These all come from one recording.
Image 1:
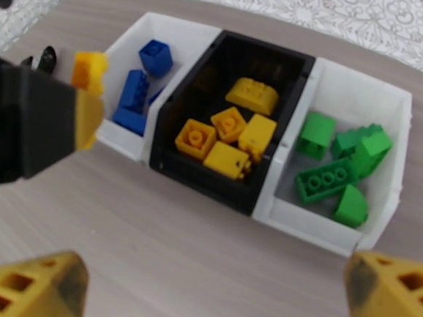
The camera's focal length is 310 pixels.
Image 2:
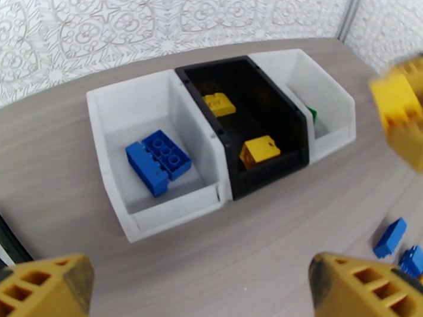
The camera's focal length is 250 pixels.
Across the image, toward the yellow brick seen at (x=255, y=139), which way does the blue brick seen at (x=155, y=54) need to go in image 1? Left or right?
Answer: Right
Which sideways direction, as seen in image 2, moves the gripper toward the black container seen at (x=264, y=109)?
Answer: Right
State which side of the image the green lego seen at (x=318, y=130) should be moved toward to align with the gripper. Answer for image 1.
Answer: Left
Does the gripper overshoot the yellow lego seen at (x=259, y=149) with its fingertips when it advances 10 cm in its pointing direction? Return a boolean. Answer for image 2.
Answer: False
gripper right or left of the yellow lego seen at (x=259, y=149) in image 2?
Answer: Left
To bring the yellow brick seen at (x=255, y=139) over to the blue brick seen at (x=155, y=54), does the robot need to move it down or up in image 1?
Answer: Up
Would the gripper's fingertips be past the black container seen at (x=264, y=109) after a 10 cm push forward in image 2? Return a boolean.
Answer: False
